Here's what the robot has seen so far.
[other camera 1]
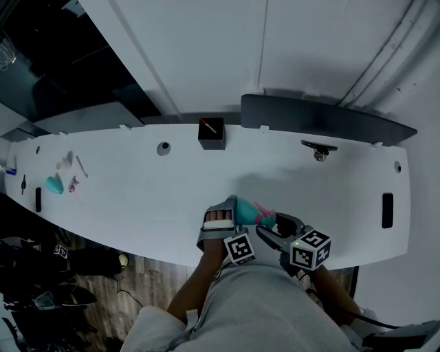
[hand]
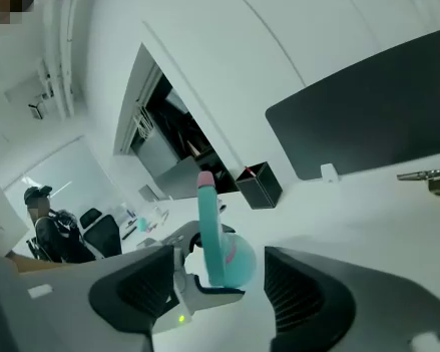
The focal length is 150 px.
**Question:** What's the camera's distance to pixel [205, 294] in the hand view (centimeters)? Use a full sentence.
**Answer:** Along the camera's viewing axis, pixel [205, 294] in the hand view is 17 cm out.

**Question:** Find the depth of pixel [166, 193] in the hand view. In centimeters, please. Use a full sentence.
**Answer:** The camera sees pixel [166, 193] in the hand view at a depth of 127 cm.

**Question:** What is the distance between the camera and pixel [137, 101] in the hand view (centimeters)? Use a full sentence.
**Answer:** Pixel [137, 101] in the hand view sits 122 cm from the camera.

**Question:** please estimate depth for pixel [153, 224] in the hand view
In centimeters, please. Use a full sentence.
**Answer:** The depth at pixel [153, 224] in the hand view is 99 cm.

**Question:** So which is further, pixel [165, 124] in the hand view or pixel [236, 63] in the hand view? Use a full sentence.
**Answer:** Given pixel [165, 124] in the hand view and pixel [236, 63] in the hand view, the farther one from the lens is pixel [165, 124] in the hand view.

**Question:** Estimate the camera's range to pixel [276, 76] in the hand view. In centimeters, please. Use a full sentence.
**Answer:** The distance from the camera to pixel [276, 76] in the hand view is 48 cm.

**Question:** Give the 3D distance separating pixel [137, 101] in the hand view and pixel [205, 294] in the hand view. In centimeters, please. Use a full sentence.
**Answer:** The actual distance between pixel [137, 101] in the hand view and pixel [205, 294] in the hand view is close to 155 cm.

